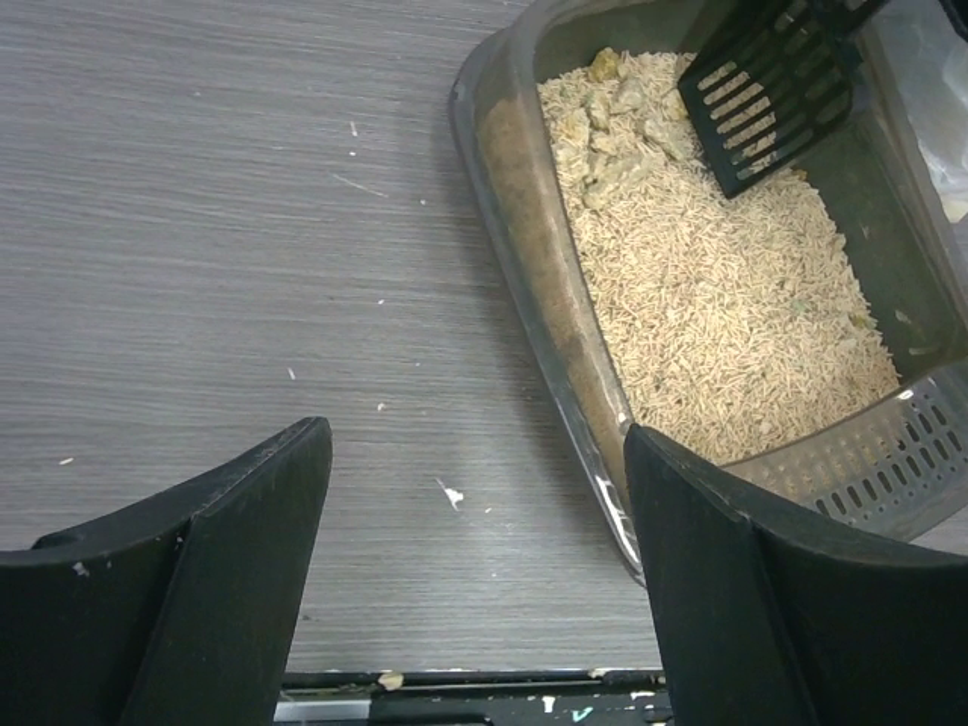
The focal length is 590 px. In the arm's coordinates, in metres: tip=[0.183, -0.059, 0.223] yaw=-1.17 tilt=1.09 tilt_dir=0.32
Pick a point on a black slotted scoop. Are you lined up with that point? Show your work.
Black slotted scoop: at (767, 89)
Where the gripper would land if lowered vertically: (422, 464)
Gap right in the picture ≈ 0.201 m
Gap up in the picture ≈ 0.229 m
Picture right, in the arm's axes = (cos(yaw), sin(yaw)) = (cos(-1.17), sin(-1.17)) = (0.390, -0.921)
Picture up, in the arm's axes = (-sin(yaw), cos(yaw)) = (0.921, 0.390)
Move = gap right × picture right + gap up × picture up = 0.201 × (0.390, -0.921) + 0.229 × (0.921, 0.390) = (0.289, -0.096) m
New position = tip + move = (0.183, -0.059) + (0.289, -0.096) = (0.472, -0.155) m
Length of the move = √(0.289² + (-0.096)²) = 0.305 m
Lined up (within 0.02 m)? 0.305 ≥ 0.02, so no
